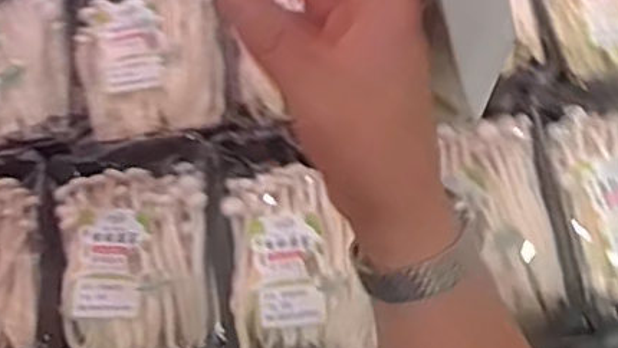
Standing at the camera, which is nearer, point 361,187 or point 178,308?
point 361,187

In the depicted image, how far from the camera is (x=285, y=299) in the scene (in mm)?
563

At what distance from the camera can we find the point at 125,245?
0.58 m

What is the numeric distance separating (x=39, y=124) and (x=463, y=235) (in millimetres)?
414

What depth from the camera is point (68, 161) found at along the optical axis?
0.61 meters

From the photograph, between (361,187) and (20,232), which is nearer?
(361,187)

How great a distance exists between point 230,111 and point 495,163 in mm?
195

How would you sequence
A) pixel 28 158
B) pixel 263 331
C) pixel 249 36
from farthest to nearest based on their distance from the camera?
pixel 28 158, pixel 263 331, pixel 249 36

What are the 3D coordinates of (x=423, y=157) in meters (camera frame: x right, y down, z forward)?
(0.042, -0.006, 0.306)

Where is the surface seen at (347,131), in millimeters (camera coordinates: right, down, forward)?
(14, -15, 299)

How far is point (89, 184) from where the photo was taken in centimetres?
60.4

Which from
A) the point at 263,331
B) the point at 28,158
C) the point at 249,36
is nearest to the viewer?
the point at 249,36

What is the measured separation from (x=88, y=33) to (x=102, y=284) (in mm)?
202

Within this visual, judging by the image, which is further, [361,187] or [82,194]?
[82,194]

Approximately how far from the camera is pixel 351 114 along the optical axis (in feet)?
0.97

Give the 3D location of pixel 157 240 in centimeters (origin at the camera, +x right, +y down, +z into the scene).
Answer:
(-10.6, 4.6, 58.6)

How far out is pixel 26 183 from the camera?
24.01 inches

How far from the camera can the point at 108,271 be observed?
1.897ft

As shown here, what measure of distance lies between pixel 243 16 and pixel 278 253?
11.94 inches

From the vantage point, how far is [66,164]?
61.0cm

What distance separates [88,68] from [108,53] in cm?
1.9

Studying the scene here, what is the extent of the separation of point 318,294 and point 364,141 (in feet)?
0.92

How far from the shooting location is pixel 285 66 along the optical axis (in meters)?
0.29
